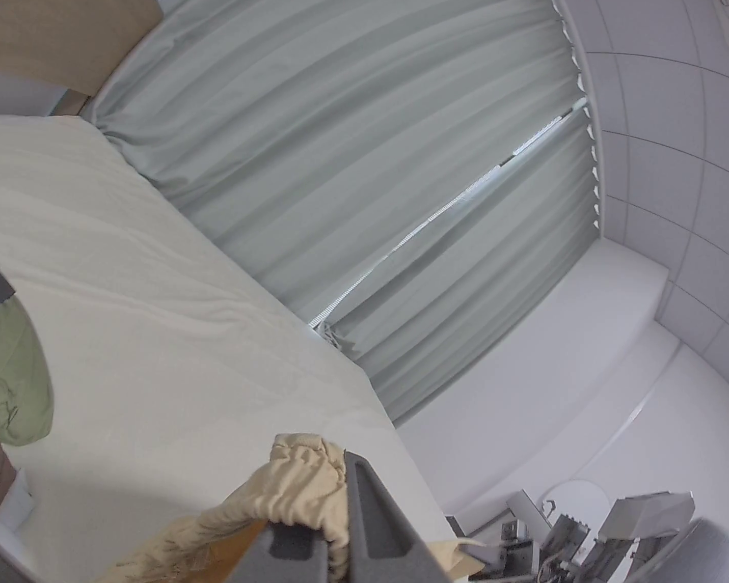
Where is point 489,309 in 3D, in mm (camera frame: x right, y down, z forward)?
(926, 118, 1883)

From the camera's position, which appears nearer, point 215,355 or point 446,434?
point 215,355

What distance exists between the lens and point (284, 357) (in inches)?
31.06

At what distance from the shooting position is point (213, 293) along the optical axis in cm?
66.9

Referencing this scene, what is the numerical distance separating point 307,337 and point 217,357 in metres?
0.71

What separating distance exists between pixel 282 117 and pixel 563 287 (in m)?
2.53

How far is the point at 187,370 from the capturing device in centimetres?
37.7

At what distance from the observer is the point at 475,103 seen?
116.9 cm

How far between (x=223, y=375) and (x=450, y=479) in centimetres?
209.9

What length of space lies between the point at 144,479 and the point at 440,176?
149.3 centimetres

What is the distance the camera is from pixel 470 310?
1.81 metres

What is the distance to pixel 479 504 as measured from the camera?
1.70 m

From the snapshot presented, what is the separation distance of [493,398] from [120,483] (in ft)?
7.62

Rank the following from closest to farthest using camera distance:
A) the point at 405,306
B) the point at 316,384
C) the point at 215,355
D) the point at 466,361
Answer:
the point at 215,355
the point at 316,384
the point at 405,306
the point at 466,361

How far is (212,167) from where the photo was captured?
0.87 metres

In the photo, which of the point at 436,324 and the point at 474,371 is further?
the point at 474,371

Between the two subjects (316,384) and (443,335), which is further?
(443,335)

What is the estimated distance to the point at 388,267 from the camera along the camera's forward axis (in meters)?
1.41

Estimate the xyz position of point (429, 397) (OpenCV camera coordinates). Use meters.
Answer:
(0.572, 0.900, 2.144)

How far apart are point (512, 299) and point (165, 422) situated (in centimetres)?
222.3

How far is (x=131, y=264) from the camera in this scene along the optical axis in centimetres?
41.7

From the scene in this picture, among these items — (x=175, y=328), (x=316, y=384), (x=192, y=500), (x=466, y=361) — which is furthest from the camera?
(x=466, y=361)

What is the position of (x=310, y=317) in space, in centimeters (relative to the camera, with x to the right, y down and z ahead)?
(-28.4, 13.5, 137.0)
